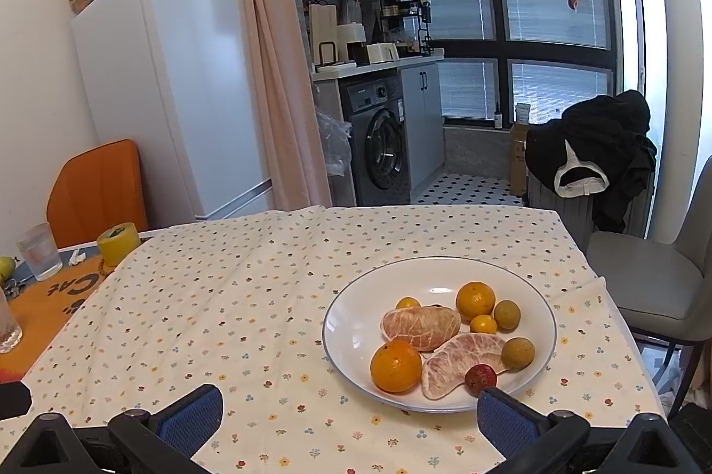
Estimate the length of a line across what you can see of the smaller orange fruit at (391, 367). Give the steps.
Actual span ~ 4.1 cm
Endpoints: (370, 367), (421, 367)
Span in the image = 421 - 370 = 51 px
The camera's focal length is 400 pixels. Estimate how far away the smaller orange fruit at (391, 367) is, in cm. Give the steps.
Depth = focal length * actual span / span in the image = 400 * 4.1 / 51 = 32.2 cm
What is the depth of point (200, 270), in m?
0.56
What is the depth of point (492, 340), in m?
0.33
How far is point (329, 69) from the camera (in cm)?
153.1
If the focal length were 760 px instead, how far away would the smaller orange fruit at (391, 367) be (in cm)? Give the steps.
Depth = focal length * actual span / span in the image = 760 * 4.1 / 51 = 61.1 cm
